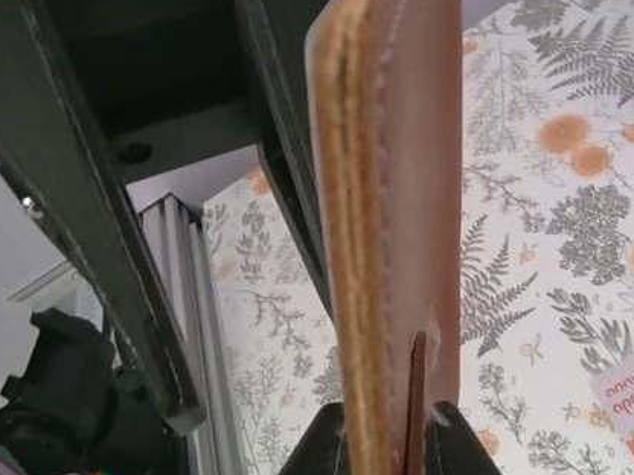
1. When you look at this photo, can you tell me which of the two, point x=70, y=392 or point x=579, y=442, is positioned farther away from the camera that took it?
point x=70, y=392
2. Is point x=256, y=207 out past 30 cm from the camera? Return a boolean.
true
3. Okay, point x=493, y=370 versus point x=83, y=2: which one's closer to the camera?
point x=83, y=2
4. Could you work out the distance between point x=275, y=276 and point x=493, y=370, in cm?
23.0 cm
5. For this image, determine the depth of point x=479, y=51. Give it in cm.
62.0 cm
